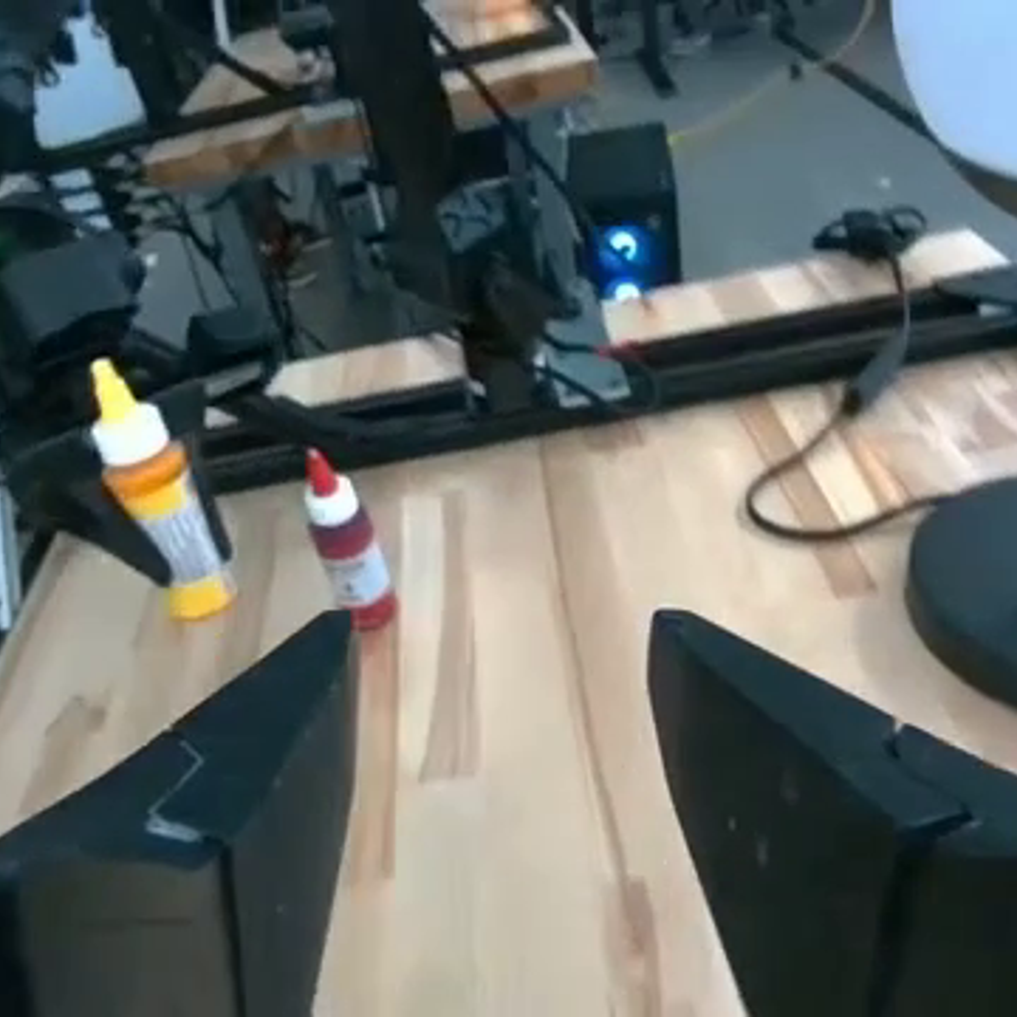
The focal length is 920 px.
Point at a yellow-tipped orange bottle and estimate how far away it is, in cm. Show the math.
Position in the image: (148, 478)
Edge pixels: (93, 365), (217, 612)
Span in pixels = sqrt((217 - 93)**2 + (612 - 365)**2) = 276 px
Real span ~ 11.5 cm
Depth = focal length * real span / span in pixels = 920 * 11.5 / 276 = 38.3 cm
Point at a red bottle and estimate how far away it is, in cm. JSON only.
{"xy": [343, 532], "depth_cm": 51.0}
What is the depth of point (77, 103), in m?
1.778
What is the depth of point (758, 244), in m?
2.685
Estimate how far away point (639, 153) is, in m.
2.075
